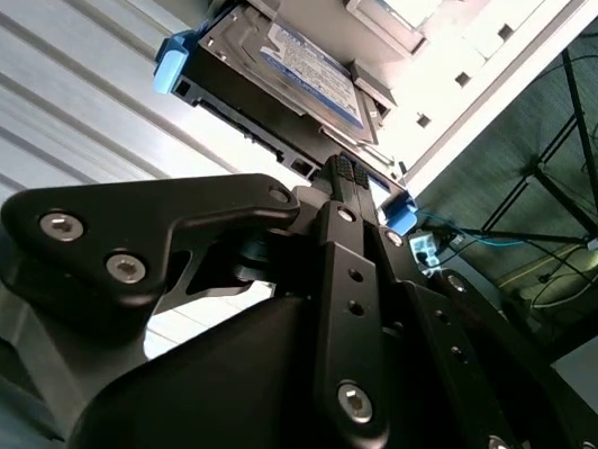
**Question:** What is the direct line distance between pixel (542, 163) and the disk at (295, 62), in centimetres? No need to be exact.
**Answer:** about 123 centimeters

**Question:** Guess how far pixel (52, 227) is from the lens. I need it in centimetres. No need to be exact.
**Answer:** about 7 centimeters

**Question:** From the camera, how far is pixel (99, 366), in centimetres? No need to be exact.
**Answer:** about 7 centimeters

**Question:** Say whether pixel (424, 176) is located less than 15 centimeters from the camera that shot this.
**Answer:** nope

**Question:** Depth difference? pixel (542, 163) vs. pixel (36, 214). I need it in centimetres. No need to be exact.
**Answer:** about 115 centimeters

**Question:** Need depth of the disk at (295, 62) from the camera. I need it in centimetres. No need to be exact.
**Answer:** about 22 centimeters

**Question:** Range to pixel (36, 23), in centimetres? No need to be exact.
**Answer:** about 30 centimeters

